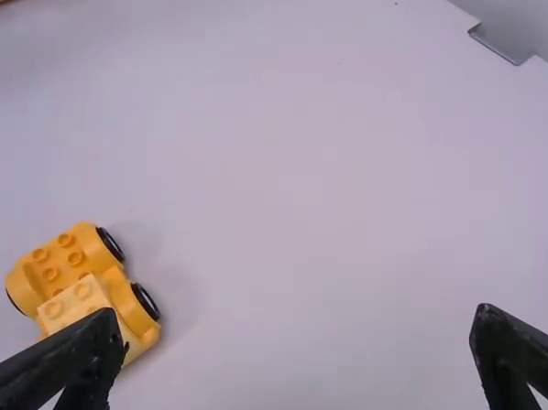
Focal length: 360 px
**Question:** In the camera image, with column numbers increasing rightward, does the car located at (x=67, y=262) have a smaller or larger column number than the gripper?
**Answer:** smaller

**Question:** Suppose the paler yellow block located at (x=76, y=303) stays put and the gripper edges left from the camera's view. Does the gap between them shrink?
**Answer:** yes

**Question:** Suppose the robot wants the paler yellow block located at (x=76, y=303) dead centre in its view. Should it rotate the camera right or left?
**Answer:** left

